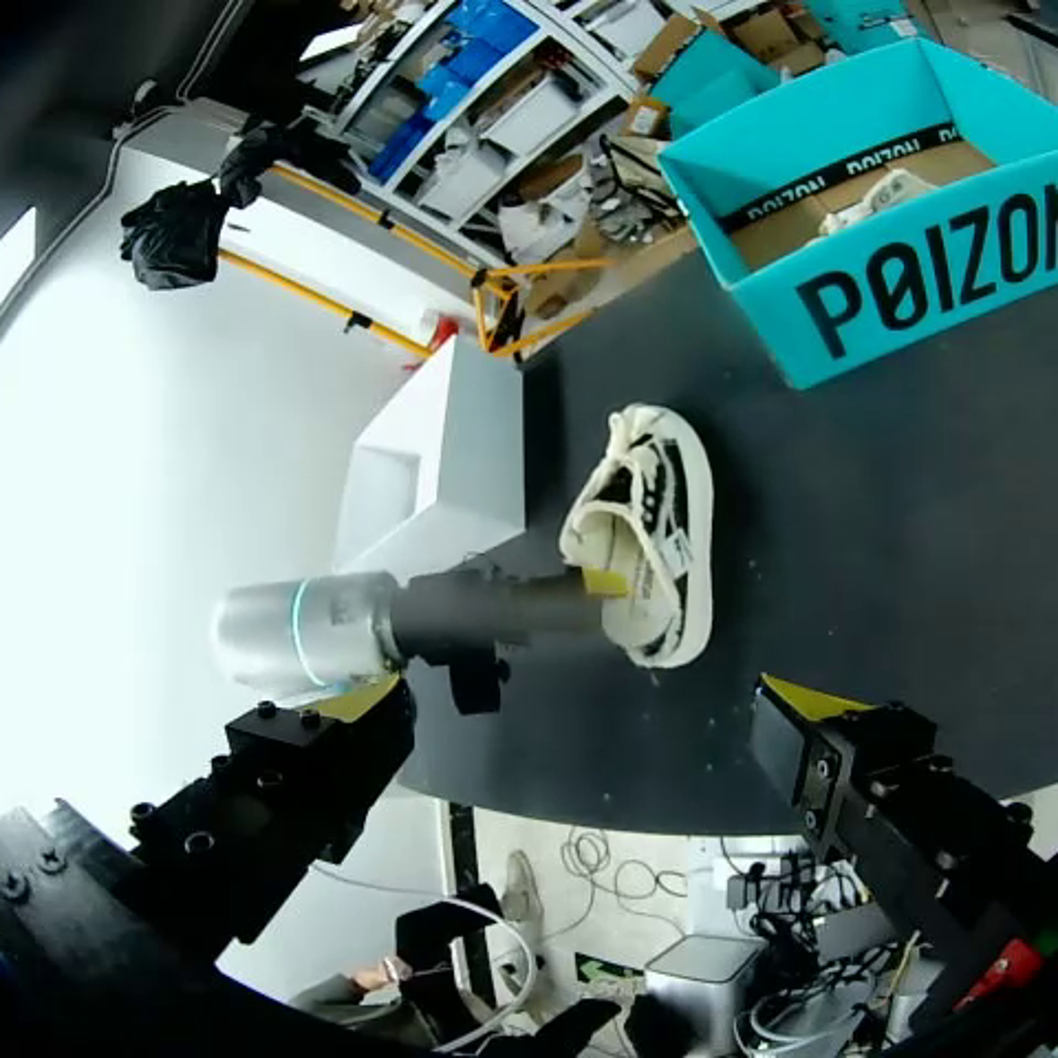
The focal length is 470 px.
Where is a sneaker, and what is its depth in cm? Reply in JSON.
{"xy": [642, 512], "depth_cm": 38.3}
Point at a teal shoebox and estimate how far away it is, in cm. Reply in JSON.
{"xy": [781, 270], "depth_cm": 27.4}
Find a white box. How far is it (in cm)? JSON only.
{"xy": [452, 188], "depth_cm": 169.1}
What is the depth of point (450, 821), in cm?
155.0
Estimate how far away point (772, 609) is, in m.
0.368
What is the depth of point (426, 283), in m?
1.990
